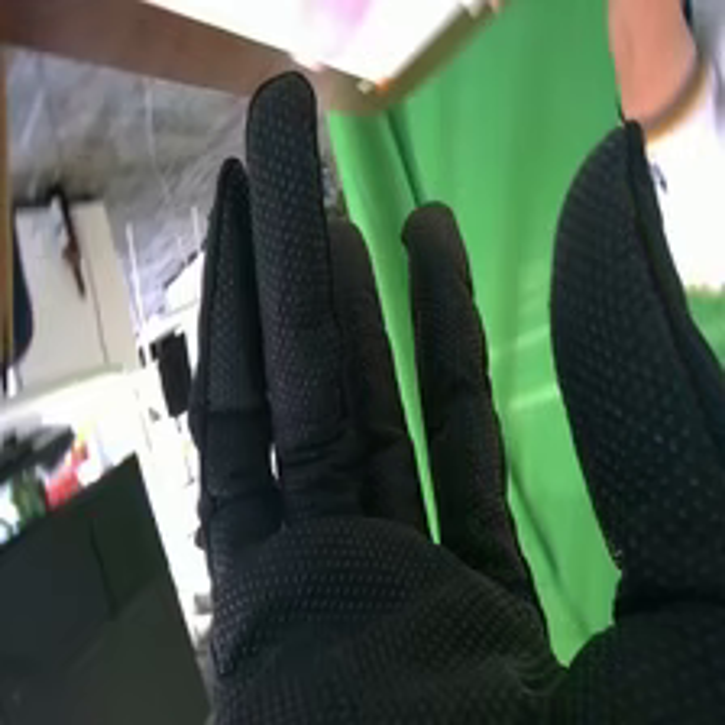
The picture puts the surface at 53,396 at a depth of 529 mm.
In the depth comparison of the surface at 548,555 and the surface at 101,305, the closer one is the surface at 548,555.
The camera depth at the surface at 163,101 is 1730 mm.
